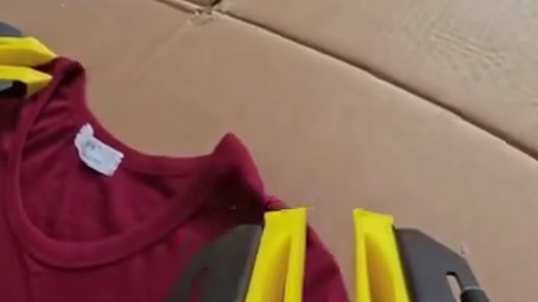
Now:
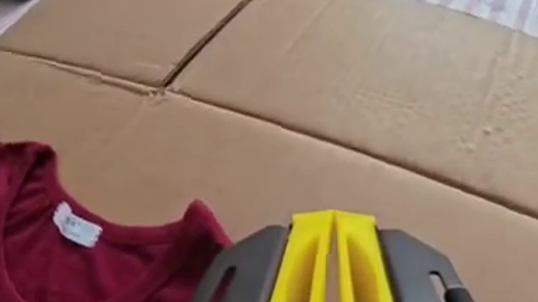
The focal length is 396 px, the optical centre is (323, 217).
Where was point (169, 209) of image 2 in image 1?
[200, 140]
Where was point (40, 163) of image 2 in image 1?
[67, 80]
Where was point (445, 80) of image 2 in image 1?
[531, 31]
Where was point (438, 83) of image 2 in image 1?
[523, 33]
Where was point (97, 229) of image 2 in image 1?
[118, 156]
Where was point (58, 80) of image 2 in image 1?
out of view
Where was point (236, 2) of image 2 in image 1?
out of view
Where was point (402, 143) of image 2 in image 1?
[476, 96]
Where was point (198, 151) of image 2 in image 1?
[242, 77]
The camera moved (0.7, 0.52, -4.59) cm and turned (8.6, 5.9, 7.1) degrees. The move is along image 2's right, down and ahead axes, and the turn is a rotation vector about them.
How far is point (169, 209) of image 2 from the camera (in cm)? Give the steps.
In image 1: (200, 140)
Lens distortion: too large to triangulate
Estimated depth ≈ 35.6 cm
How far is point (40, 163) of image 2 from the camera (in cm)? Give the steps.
In image 1: (67, 80)
Lens distortion: too large to triangulate
Estimated depth ≈ 39.5 cm
